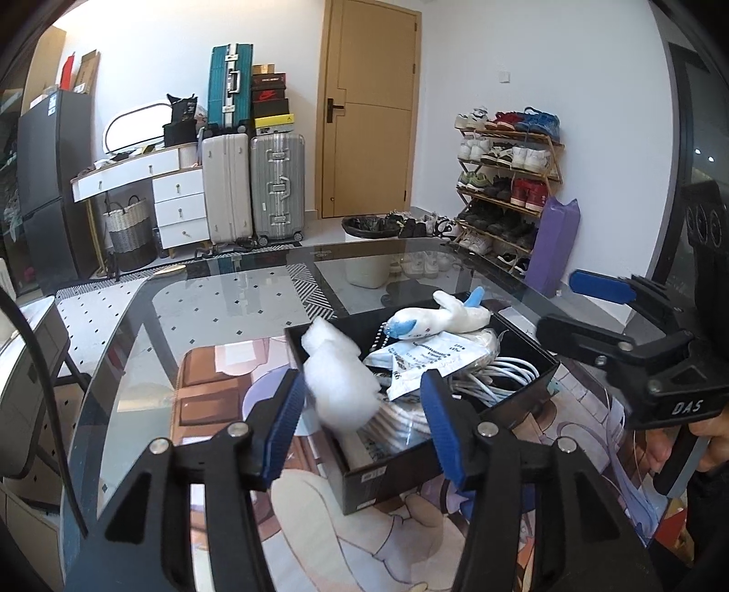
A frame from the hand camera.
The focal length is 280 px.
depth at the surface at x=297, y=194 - 66 inches.
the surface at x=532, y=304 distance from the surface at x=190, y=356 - 20 inches.
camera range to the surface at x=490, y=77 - 53 inches.
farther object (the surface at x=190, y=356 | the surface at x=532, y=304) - The surface at x=532, y=304.
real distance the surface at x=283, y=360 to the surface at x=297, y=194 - 65 inches.
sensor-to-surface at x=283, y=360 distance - 11 inches.
